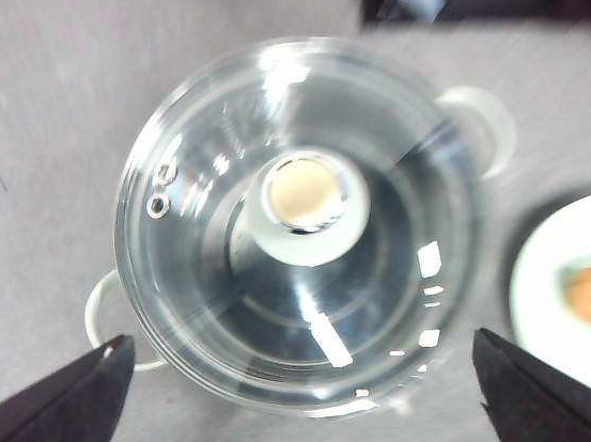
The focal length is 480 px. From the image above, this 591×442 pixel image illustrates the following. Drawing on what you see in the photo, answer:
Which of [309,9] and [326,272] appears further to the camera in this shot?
[309,9]

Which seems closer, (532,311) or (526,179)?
(532,311)

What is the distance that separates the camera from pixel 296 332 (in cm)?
40.5

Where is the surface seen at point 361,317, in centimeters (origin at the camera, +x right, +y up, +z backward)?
(5.5, -8.1, -40.3)

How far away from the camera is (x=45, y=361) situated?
445 millimetres

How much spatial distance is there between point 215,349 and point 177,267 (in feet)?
0.24

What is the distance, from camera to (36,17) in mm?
533

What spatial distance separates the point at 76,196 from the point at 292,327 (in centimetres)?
24.9

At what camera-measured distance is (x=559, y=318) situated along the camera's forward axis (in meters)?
0.43

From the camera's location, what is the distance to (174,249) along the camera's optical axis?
0.36 meters

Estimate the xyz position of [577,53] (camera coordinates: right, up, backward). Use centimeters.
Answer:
(28.3, 16.8, -48.3)

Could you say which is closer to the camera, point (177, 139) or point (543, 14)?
point (177, 139)

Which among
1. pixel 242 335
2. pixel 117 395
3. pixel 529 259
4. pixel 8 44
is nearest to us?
pixel 117 395

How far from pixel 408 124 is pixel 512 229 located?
0.586ft

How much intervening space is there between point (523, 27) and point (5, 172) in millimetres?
539

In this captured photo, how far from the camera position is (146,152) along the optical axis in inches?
13.10

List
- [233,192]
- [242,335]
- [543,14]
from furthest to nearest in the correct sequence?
[543,14] → [233,192] → [242,335]

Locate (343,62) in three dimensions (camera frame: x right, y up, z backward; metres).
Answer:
(0.033, 0.110, -0.339)

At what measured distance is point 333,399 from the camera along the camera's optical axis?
0.971ft

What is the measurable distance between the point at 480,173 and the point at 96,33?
0.42 meters

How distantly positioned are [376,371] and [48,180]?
371mm

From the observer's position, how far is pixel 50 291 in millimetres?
460

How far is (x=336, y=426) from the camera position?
1.370ft
